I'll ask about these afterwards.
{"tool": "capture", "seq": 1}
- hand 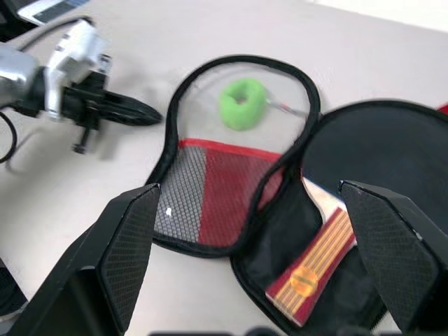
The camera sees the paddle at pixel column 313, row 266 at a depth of 23.3cm.
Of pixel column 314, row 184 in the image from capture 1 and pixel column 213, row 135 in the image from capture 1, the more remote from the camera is pixel column 213, row 135 in the image from capture 1.
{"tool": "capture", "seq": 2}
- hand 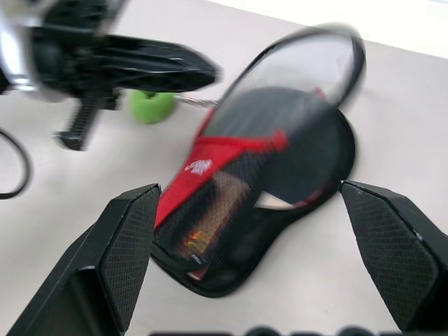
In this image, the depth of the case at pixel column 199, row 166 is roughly 26.5cm.
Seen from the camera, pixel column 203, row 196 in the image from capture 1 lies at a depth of 28.2cm.
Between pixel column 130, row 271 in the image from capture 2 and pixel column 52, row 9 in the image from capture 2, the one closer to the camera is pixel column 130, row 271 in the image from capture 2.
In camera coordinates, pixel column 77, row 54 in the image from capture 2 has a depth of 16.8cm.
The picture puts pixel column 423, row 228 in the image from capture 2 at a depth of 6.7cm.
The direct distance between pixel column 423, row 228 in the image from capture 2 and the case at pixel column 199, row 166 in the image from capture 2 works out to 21.1cm.
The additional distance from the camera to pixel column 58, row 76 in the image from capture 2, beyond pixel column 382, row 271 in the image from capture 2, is 9.4cm.
